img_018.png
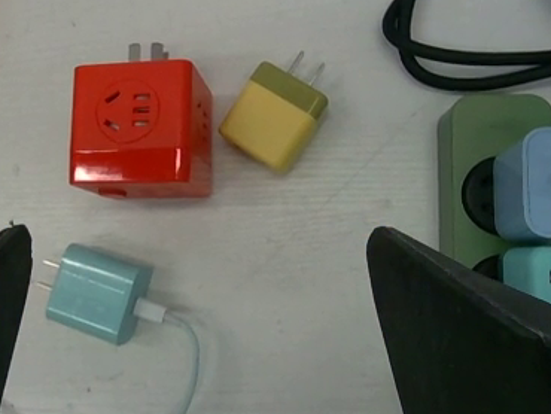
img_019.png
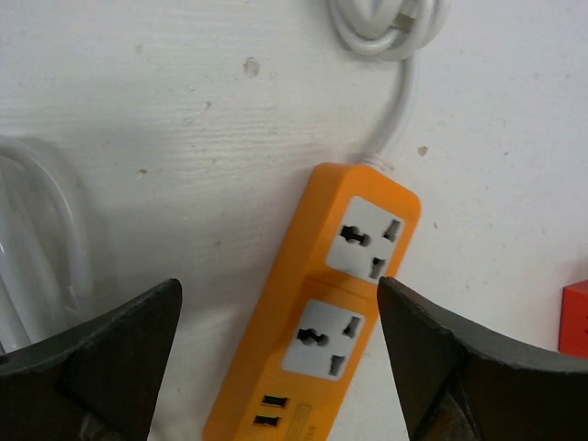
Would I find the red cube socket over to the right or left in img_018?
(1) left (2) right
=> (1)
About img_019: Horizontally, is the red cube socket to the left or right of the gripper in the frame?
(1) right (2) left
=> (1)
